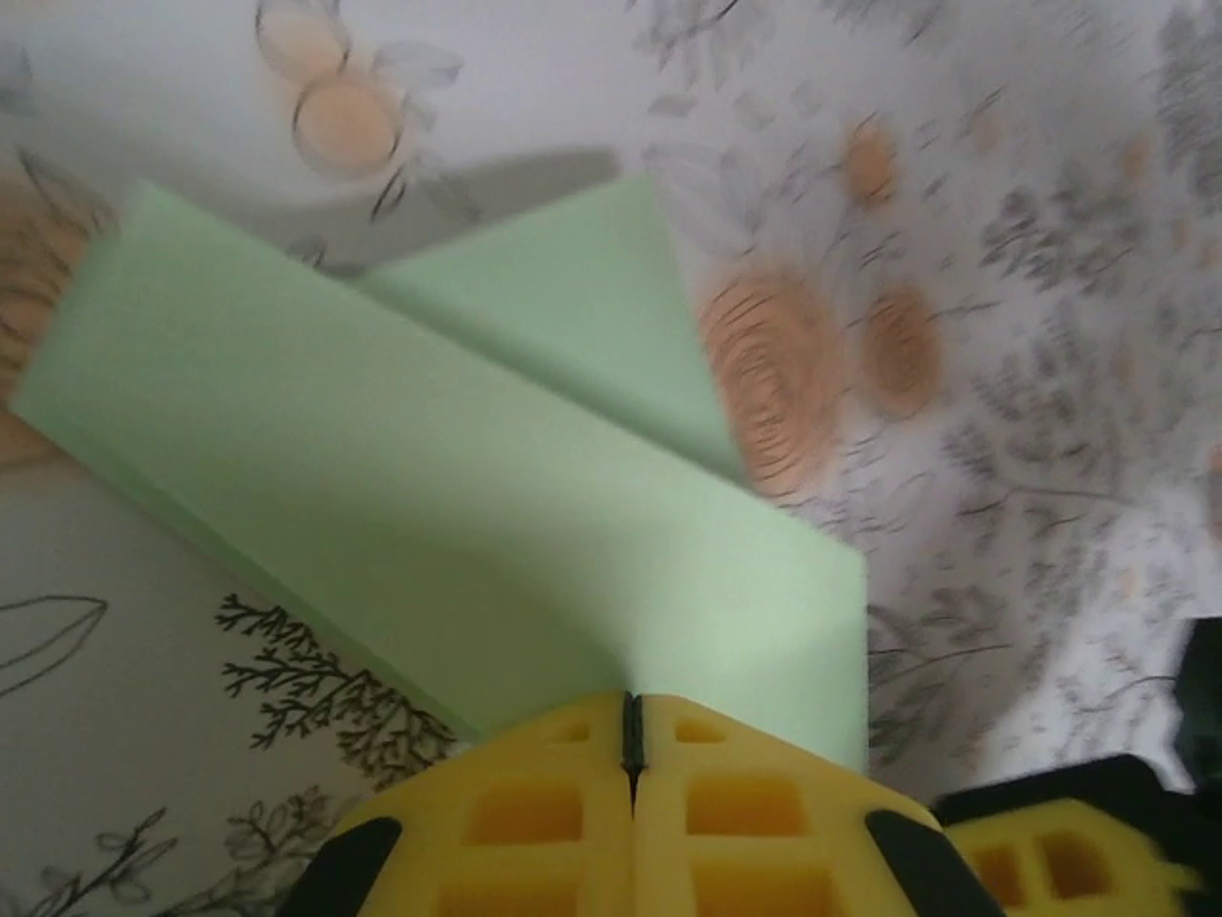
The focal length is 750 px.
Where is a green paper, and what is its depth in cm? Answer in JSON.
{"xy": [566, 295], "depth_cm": 9.7}
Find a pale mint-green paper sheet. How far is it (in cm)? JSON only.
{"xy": [506, 553], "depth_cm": 8.2}
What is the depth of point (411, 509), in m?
0.078
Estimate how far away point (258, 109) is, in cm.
8.1
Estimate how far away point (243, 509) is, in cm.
7.2
